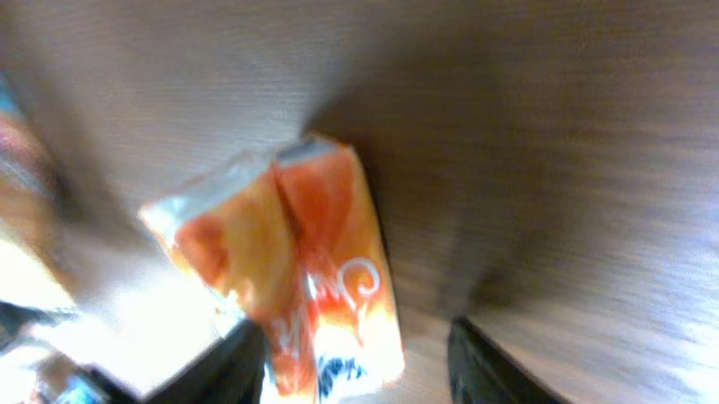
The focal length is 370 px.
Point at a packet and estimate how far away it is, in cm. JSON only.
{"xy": [318, 166], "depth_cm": 8.2}
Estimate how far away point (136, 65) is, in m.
0.133
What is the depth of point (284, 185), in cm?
8.3
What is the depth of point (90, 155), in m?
0.191
